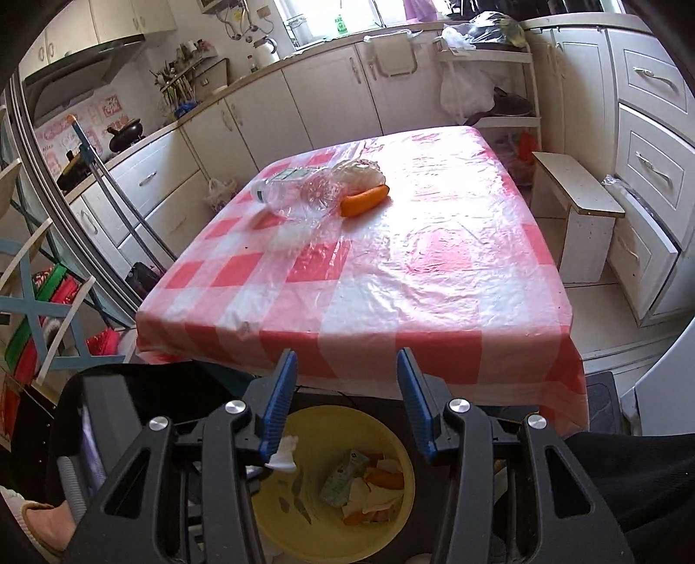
Please report the distance between the lens and the point at (439,125).
[A] 48.4 centimeters
[B] 200.6 centimeters
[C] 408.5 centimeters
[D] 98.5 centimeters
-> [D] 98.5 centimeters
What's the as-the-crow-flies distance from the point at (439,125) to the point at (246,138)?
[A] 67.2 centimeters
[B] 146.6 centimeters
[C] 99.3 centimeters
-> [C] 99.3 centimeters
What's the z-distance of the point at (400,107) from the camera?
[A] 15.3 centimeters
[B] 97.4 centimeters
[C] 52.6 centimeters
[D] 28.4 centimeters
-> [B] 97.4 centimeters
In this picture, how far from the camera is the point at (298,299)?
[A] 6.8 centimeters
[B] 22.0 centimeters
[C] 3.8 centimeters
[D] 12.3 centimeters
-> [B] 22.0 centimeters
Between the point at (400,107) and the point at (314,517), how far is it?
[A] 71.1 centimeters
[B] 140.2 centimeters
-> [B] 140.2 centimeters
Distance, the point at (298,299) to the point at (316,138)?
[A] 123.9 centimeters
[B] 77.1 centimeters
-> [A] 123.9 centimeters
distance camera the point at (432,416)
[A] 7.5 centimeters
[B] 10.9 centimeters
-> [A] 7.5 centimeters
Which is nearer in depth, the point at (314,517) or the point at (316,138)?
[A] the point at (316,138)
[B] the point at (314,517)
-> [B] the point at (314,517)
